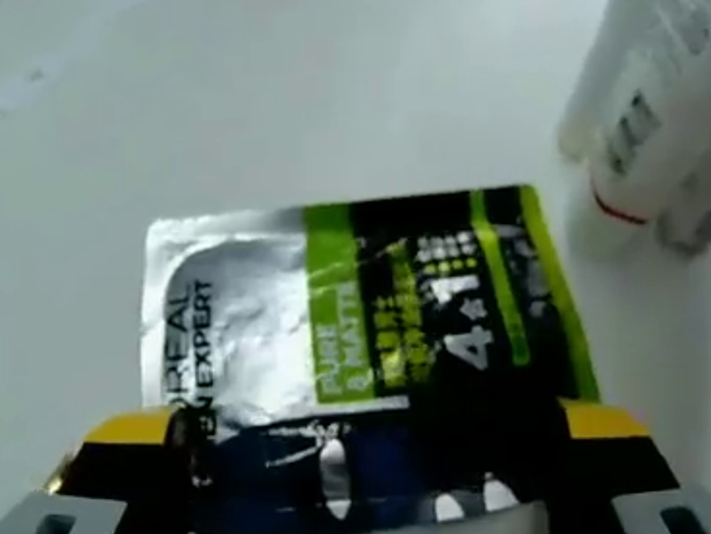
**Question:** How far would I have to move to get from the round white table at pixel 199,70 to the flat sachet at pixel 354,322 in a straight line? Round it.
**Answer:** Approx. 18 centimeters

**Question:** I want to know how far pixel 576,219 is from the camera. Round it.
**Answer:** Approx. 15 centimeters

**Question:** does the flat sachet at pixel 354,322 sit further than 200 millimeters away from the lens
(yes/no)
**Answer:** No

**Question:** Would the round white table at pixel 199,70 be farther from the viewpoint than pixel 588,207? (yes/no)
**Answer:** Yes

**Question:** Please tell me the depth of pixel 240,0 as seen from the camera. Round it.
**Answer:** Approx. 25 centimeters

